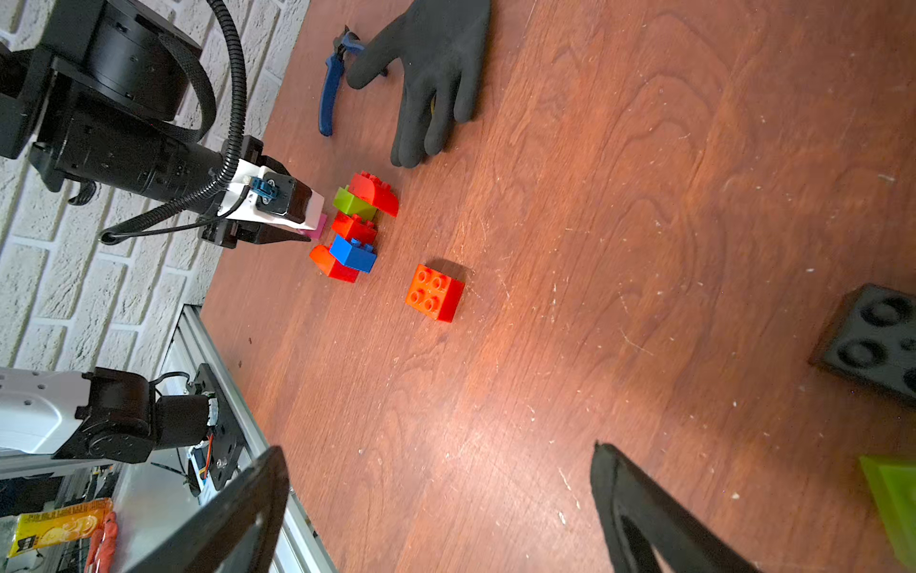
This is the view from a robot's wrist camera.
Going from the bottom of the image toward the top, which do you get to later: the lime green lego brick at (x=348, y=201) or the black glove? Answer: the black glove
After a quarter turn clockwise of the image, which of the lime green lego brick at (x=348, y=201) or the black glove lies closer to the left edge? Answer: the lime green lego brick
